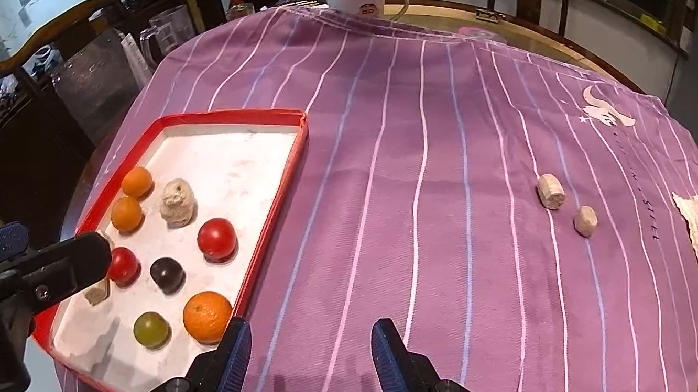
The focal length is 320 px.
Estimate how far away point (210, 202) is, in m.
0.295
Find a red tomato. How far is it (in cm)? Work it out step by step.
Location: (216, 236)
Opposite edges: (211, 219), (222, 260)
Span in the image = sqrt((222 - 211)^2 + (260 - 219)^2) = 42 px
Actual span: about 3.3 cm
Distance = focal length * actual span / span in the image = 320 * 3.3 / 42 = 25.1 cm
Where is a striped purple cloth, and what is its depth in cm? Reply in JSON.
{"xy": [414, 219], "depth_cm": 25.1}
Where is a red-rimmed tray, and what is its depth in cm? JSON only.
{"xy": [239, 158], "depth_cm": 32.3}
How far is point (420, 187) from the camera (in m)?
0.267
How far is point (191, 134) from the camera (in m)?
0.365
